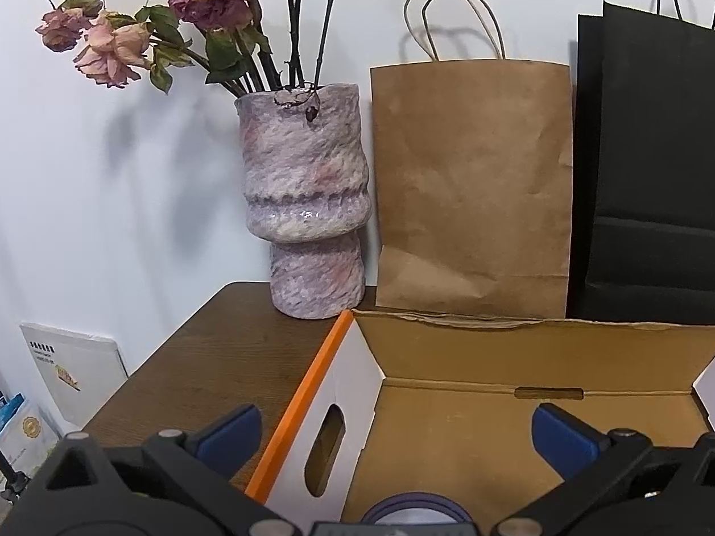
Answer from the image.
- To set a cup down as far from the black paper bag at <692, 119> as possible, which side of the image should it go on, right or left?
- Left
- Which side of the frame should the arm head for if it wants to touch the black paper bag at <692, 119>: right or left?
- Right
